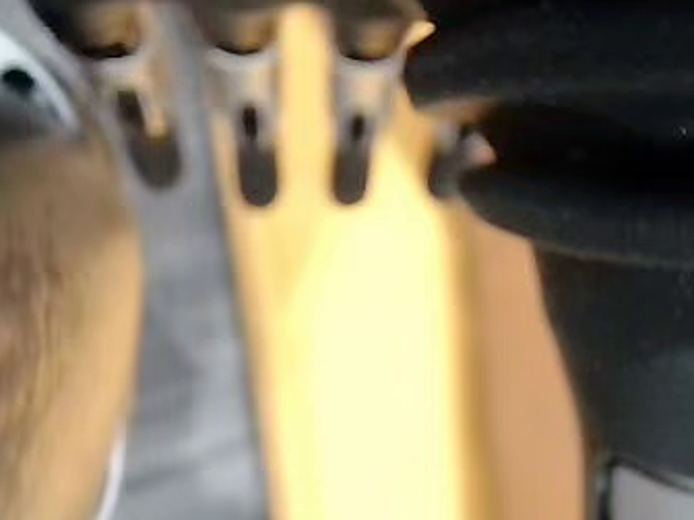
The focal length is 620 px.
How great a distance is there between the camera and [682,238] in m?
0.06

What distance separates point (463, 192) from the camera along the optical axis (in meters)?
0.08

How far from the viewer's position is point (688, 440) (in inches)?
2.76

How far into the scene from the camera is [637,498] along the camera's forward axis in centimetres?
7.8

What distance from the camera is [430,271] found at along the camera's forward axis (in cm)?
44.8

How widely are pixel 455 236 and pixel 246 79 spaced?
1.075ft

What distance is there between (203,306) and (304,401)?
19.2 centimetres

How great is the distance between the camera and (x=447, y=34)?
7.4 cm

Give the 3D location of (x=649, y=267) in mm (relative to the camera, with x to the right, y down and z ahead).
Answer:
(30, 1, 66)

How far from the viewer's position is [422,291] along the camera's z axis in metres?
0.45

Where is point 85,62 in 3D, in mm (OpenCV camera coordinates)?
(-58, -44, 139)

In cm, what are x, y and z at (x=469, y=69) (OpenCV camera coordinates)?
(1.2, -1.9, 6.9)

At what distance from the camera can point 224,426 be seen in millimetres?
596

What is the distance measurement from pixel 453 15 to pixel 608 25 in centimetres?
2.2

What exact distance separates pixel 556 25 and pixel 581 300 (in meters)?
0.03

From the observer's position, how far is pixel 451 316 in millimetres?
463
